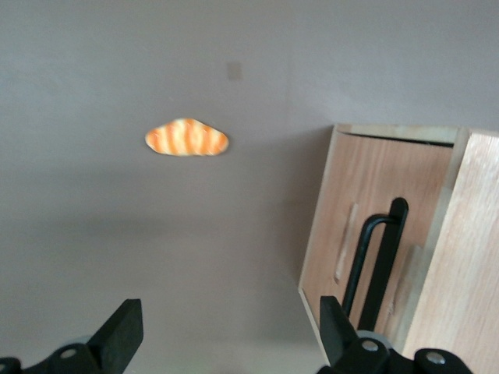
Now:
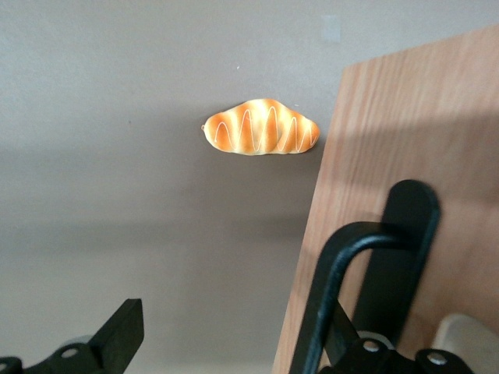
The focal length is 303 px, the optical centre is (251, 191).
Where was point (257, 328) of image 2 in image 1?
[195, 284]
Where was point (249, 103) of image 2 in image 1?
[173, 121]
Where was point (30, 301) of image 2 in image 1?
[42, 249]
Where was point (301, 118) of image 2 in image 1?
[211, 130]
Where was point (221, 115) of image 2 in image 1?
[155, 129]
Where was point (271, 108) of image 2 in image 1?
[187, 124]
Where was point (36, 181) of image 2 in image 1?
[46, 171]
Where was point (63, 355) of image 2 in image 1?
on the gripper
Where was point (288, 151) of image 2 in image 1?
[204, 153]
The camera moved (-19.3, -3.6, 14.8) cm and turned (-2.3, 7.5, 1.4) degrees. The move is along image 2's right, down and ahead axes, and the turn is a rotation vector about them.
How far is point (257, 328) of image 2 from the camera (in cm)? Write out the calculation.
In image 1: (195, 284)
Lens distortion: small
Corrected for the turn = (195, 284) rotated by (2.3, -7.5, -1.4) degrees = (156, 276)
Disparity in x = 156 - 257 = -101 px
Pixels from centre = 156 - 251 = -95 px
Depth = (focal length · move right - pixels from centre · move ahead) / disparity = (303 · (-19.3) - (-95) · 14.8) / (-101) = (-5847.9 - (-1406)) / (-101) = -4441.9 / (-101) = 44.0 cm
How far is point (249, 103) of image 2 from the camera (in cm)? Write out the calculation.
In image 1: (173, 121)
Lens distortion: small
Corrected for the turn = (173, 121) rotated by (2.3, -7.5, -1.4) degrees = (126, 107)
Disparity in x = 126 - 249 = -123 px
Pixels from centre = 126 - 251 = -125 px
Depth = (focal length · move right - pixels from centre · move ahead) / disparity = (303 · (-19.3) - (-125) · 14.8) / (-123) = (-5847.9 - (-1850)) / (-123) = -3997.9 / (-123) = 32.5 cm
